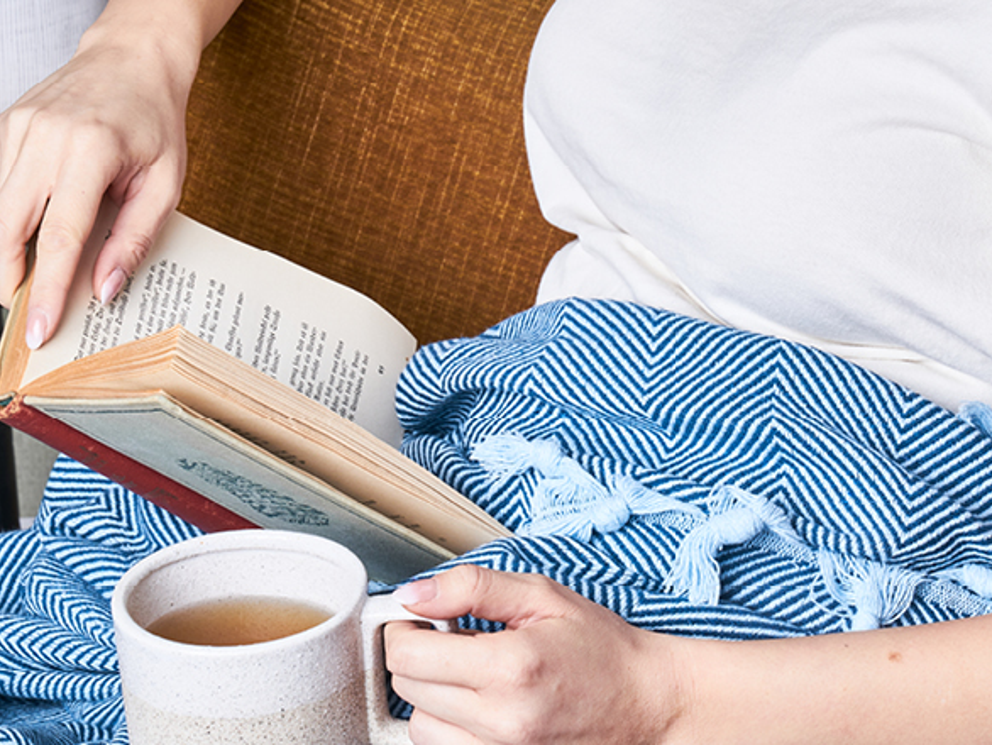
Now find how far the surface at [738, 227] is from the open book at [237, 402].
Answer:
Approx. 0.236 meters
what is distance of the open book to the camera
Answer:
Approx. 0.644 meters
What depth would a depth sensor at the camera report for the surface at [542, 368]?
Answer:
Approx. 0.813 meters
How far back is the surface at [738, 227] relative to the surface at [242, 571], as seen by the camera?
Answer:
Approx. 0.152 meters
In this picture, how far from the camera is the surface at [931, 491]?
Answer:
Approx. 0.733 meters
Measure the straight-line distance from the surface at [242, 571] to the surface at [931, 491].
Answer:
Approx. 0.264 meters
